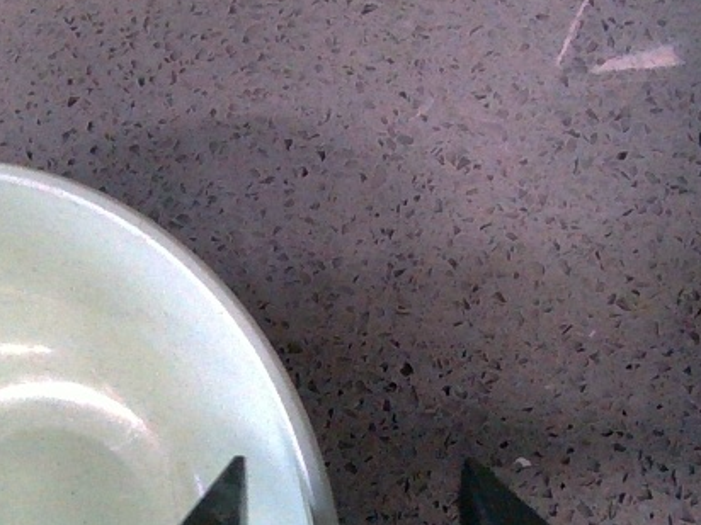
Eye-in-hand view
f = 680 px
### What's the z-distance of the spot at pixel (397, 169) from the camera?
~16.0 cm

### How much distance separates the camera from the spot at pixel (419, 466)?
~14.0 cm

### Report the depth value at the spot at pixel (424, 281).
~15.1 cm

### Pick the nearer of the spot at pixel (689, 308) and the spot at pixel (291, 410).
the spot at pixel (291, 410)

